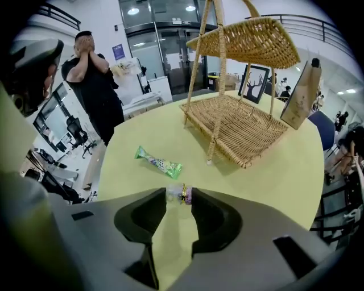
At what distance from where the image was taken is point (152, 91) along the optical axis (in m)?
2.27

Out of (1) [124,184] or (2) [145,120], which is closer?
(1) [124,184]

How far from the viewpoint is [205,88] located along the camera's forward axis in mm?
3142

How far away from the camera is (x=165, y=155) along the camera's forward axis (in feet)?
0.68

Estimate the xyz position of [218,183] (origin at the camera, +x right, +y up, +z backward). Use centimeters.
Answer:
(6.9, -6.6, -14.1)

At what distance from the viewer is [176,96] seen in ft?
9.39

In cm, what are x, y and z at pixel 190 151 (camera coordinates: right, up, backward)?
(2.3, -1.4, -20.1)

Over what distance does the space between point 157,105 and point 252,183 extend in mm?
2067

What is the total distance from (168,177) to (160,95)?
2.17 m

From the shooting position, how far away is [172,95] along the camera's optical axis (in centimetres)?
296.7

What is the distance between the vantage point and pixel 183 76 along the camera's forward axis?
8.544 feet

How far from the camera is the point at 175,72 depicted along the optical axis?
8.013 ft

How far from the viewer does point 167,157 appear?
20.0 centimetres

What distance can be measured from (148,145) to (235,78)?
3.80 metres

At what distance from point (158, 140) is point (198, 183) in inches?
6.40

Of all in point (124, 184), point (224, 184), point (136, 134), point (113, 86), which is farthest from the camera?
point (113, 86)

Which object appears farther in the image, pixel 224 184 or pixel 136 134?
pixel 136 134
